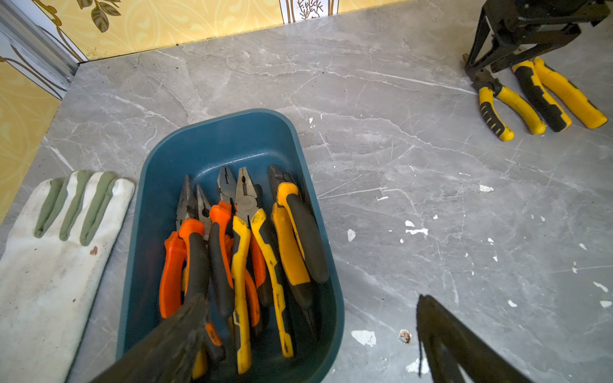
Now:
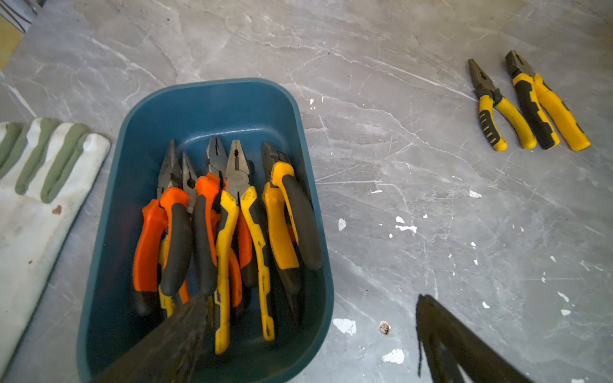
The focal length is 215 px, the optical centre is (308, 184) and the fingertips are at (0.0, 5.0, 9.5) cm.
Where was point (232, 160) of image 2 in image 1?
[240, 186]
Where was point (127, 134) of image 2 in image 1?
[148, 175]
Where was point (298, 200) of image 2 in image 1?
[301, 216]
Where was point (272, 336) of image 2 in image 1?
[291, 352]
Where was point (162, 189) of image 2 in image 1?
[180, 221]
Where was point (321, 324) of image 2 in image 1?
[333, 336]
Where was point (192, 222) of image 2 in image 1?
[208, 249]
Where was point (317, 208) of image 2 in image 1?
[321, 222]
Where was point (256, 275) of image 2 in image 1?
[271, 293]
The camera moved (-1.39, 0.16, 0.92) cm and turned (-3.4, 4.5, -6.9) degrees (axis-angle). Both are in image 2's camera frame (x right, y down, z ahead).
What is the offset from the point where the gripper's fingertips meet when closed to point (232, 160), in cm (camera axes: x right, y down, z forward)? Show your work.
In image 1: (240, 186)
Lens distortion: small
Corrected for the turn = (240, 186) rotated by (3.4, -4.5, 6.9) degrees = (222, 164)
Shift in x = 222 - 232 = -10 px
Pixels from centre = 222 - 308 = -86 px
Depth = (focal length × move right - pixels from centre × move ahead) / shift = (215 × (-1.39) - (-86) × 0.92) / (-10) = (-298.85 - (-79.12)) / (-10) = -219.73 / (-10) = 22.0 cm
Right of the camera ≈ -7.8 cm
Down from the camera ≈ -2.3 cm
Offset = (right, down, depth) - fingertips = (-7.8, -2.3, 22.0) - (0.0, 5.0, 9.5) = (-7.8, -7.3, 12.5) cm
Would the fingertips close on that exact spot? no
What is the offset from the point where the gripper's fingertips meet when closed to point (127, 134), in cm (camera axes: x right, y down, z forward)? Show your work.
In image 1: (148, 175)
Lens distortion: small
Corrected for the turn = (148, 175) rotated by (3.4, -4.5, 6.9) degrees = (122, 140)
Shift in y = 140 - 134 = 6 px, too small to triangulate
Estimated depth ≈ 19.4 cm
Right of the camera ≈ -16.4 cm
Down from the camera ≈ -4.2 cm
Offset = (right, down, depth) - fingertips = (-16.4, -4.2, 19.4) - (0.0, 5.0, 9.5) = (-16.4, -9.2, 9.9) cm
Would the fingertips close on that exact spot? no
